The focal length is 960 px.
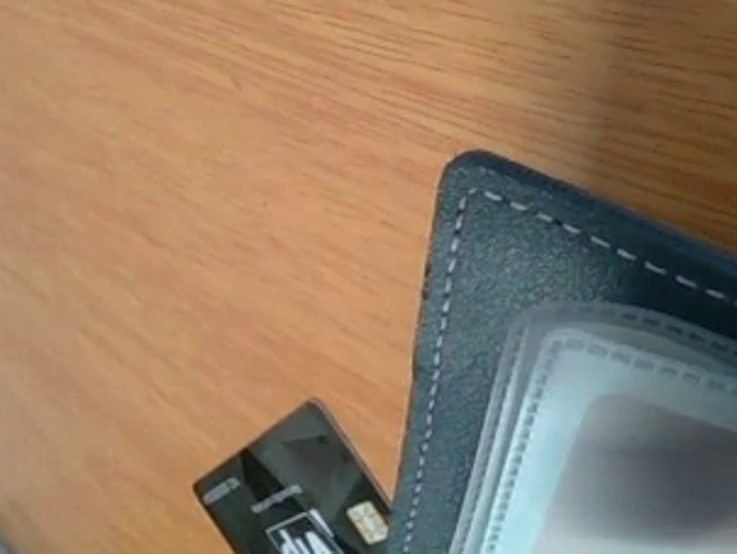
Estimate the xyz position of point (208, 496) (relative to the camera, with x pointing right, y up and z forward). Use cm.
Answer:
(-4.2, -5.8, 25.1)

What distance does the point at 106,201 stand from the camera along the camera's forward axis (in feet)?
0.714

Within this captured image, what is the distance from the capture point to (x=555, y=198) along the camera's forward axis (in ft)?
0.312

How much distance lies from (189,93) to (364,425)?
0.226 feet

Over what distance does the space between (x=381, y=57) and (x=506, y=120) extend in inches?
0.86

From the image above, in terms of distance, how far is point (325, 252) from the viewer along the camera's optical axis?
16.4 centimetres

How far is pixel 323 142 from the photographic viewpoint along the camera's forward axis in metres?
0.152

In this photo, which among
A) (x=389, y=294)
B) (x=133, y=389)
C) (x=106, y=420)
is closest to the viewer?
(x=389, y=294)

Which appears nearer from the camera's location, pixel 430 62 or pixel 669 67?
pixel 669 67

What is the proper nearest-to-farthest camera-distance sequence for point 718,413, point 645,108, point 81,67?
point 718,413 < point 645,108 < point 81,67

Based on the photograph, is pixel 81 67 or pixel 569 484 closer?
pixel 569 484

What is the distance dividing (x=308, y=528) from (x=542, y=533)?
0.119 metres

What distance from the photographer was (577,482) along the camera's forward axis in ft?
0.325

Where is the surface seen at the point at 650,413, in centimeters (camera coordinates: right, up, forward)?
(2.6, -1.3, 9.0)

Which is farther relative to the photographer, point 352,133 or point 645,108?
point 352,133

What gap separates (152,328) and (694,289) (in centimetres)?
16.4

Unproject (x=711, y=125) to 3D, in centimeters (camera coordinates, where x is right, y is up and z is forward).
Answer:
(3.6, 1.6, 10.3)

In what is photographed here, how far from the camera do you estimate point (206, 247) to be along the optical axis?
194 millimetres

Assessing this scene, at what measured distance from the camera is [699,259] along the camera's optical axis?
8.9 cm

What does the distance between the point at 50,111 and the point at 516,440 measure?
15.7 cm

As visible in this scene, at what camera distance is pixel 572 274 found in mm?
96

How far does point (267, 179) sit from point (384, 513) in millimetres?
70

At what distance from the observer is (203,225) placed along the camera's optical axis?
0.191 meters
